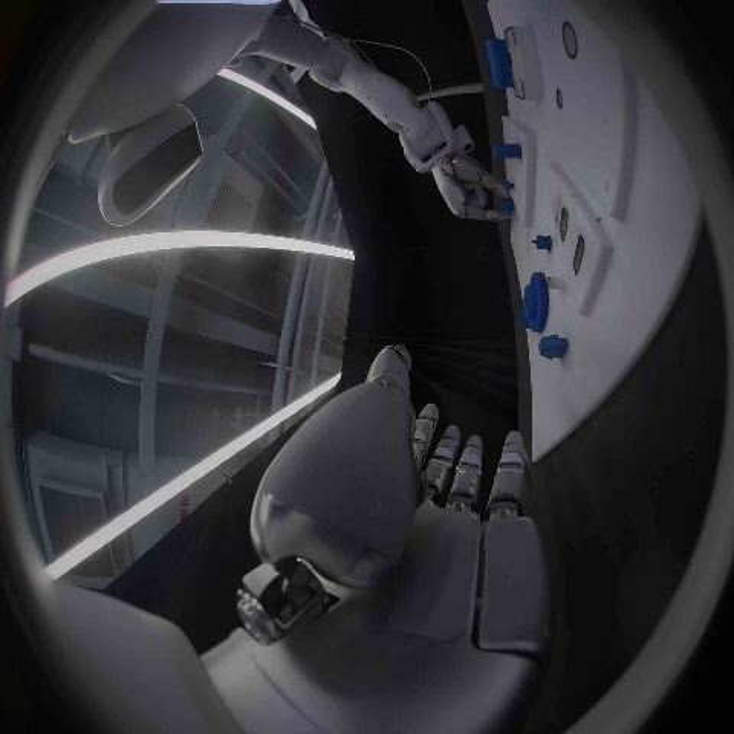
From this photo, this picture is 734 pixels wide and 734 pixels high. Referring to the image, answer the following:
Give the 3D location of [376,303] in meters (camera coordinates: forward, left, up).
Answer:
(1.459, -0.035, 0.372)

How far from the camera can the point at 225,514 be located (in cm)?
61.0

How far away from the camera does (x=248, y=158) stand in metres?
1.66

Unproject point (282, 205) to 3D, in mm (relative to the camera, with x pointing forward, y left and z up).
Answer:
(2095, 1081, 1576)

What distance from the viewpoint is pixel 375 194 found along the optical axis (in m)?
1.22

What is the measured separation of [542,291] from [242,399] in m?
2.35

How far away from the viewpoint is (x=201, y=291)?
1.47m

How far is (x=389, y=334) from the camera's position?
1338 mm

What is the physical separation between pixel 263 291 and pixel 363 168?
4.656 ft

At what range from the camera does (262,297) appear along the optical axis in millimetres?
1971

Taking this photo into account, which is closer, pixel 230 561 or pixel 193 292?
pixel 230 561

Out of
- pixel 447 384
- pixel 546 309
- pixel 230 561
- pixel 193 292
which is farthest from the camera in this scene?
pixel 193 292

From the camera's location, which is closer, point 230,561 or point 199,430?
point 230,561

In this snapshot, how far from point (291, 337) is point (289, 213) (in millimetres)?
1289

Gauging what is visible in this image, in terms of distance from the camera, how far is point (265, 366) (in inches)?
81.87

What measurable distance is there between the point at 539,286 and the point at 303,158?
10.680 ft

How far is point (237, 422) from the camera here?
190.4 centimetres

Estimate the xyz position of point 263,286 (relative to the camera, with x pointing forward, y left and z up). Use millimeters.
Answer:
(1973, 1140, 694)

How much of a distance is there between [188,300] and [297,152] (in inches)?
83.25

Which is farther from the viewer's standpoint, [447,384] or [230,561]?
[447,384]

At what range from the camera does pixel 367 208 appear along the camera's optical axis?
52.85 inches

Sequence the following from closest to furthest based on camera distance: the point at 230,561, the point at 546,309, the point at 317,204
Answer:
the point at 546,309 < the point at 230,561 < the point at 317,204

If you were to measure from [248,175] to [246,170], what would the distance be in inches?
2.12
